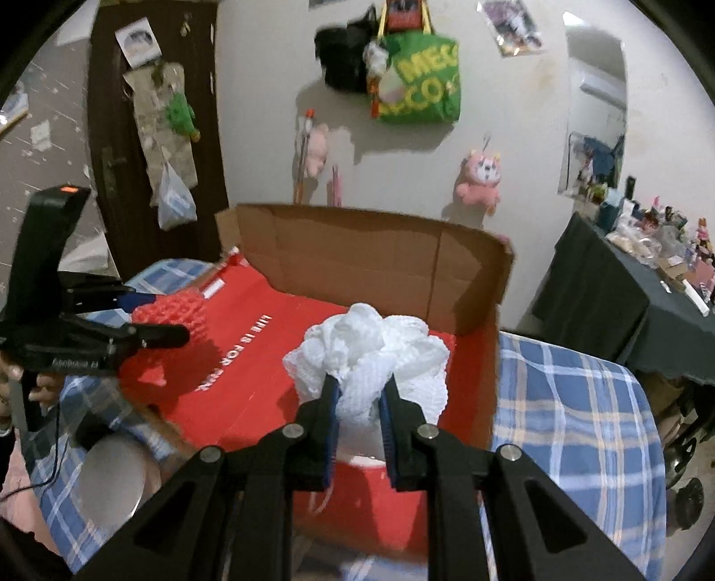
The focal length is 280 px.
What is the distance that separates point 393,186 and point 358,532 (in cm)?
119.5

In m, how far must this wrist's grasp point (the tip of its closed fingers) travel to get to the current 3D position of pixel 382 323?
0.032

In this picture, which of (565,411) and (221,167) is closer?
(565,411)

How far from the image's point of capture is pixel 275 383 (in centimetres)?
27.4

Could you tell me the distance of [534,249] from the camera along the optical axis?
3.305 ft

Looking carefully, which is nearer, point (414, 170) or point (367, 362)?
point (367, 362)

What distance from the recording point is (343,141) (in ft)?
3.453

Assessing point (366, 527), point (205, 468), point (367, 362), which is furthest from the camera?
point (366, 527)

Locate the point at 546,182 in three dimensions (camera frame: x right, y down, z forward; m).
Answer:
(0.760, -0.516, 0.820)

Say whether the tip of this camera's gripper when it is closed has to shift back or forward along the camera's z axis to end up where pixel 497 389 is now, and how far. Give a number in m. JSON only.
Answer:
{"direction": "forward", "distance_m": 0.044}

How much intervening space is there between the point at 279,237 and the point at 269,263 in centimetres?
5.1

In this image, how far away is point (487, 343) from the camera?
24.5cm

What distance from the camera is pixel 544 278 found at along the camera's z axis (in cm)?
105.6

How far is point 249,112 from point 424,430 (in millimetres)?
1598

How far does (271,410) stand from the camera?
0.247 meters

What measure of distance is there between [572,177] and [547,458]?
111.5 cm

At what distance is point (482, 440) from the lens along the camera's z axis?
157 millimetres

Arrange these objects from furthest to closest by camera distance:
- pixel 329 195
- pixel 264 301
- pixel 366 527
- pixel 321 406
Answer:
pixel 329 195 > pixel 264 301 > pixel 366 527 > pixel 321 406

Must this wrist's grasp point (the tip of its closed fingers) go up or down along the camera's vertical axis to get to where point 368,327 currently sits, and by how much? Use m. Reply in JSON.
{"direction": "up", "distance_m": 0.029}

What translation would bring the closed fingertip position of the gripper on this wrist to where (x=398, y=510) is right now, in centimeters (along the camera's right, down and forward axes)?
(3.1, 12.1, 4.3)

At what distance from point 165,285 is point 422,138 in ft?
3.391

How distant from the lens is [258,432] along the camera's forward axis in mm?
226

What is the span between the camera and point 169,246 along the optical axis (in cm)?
116.9

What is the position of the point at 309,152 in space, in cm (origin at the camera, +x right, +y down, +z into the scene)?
(-20.9, -68.9, 103.9)

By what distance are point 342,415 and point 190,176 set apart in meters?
1.550

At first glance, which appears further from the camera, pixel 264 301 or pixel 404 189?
pixel 404 189

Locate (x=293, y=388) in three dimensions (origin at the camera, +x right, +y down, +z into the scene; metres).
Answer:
(-0.066, 0.081, 0.269)
